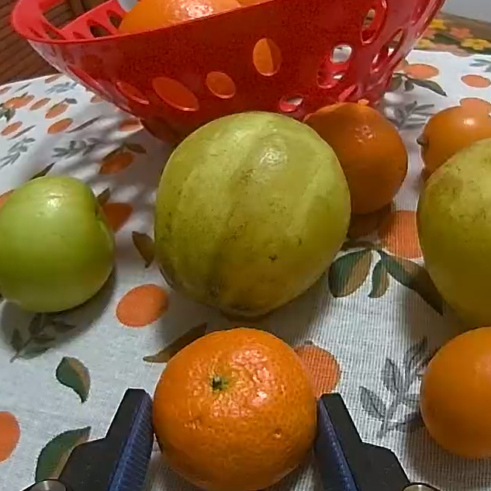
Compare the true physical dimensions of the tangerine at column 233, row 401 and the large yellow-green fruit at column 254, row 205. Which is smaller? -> The tangerine
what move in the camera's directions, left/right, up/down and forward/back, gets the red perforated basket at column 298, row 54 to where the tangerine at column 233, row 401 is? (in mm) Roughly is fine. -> Left: 23 mm, down: 107 mm, back: 47 mm
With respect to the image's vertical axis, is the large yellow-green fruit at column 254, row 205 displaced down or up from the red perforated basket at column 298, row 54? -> Down
